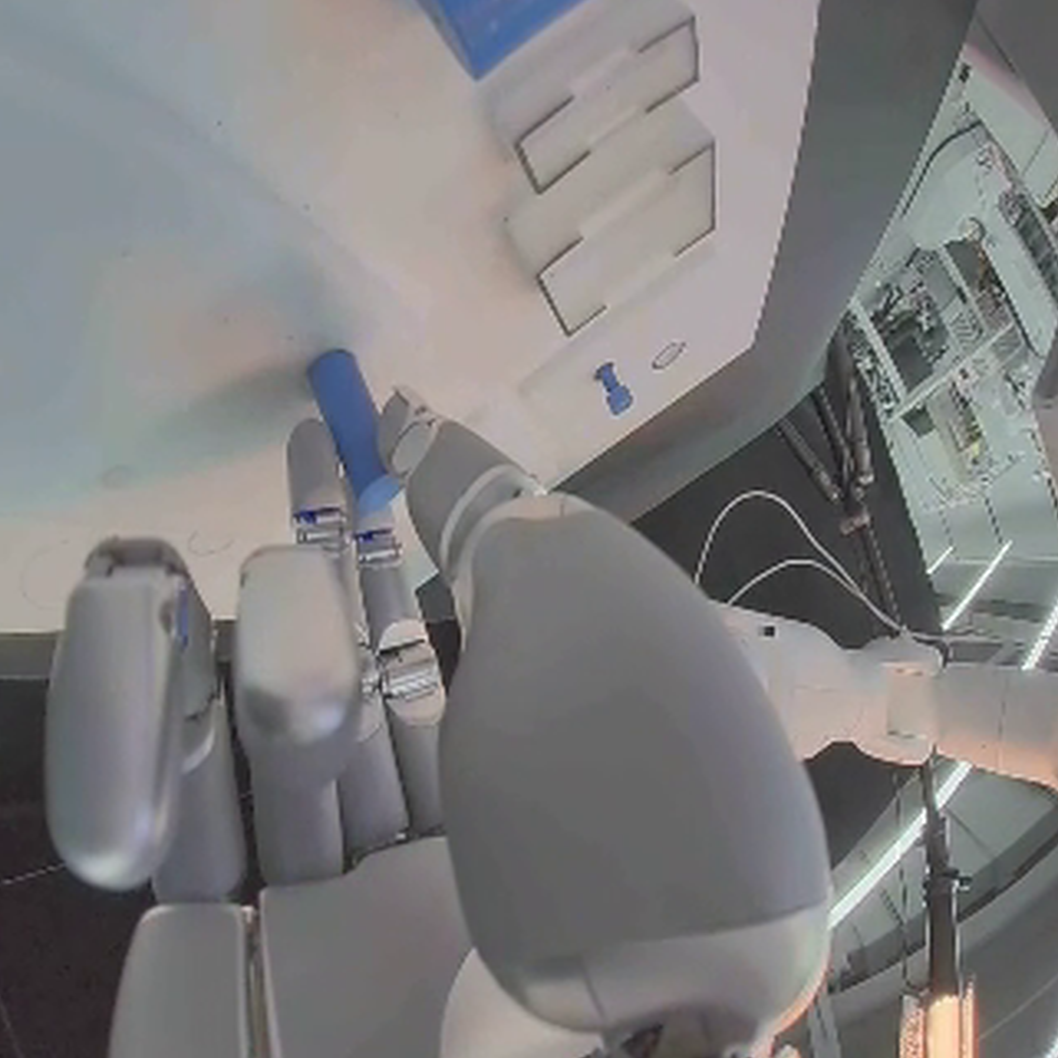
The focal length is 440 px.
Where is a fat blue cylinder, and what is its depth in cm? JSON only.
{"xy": [347, 407], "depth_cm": 12.5}
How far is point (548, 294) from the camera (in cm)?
13.3
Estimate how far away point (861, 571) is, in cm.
57.3
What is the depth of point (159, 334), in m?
0.10
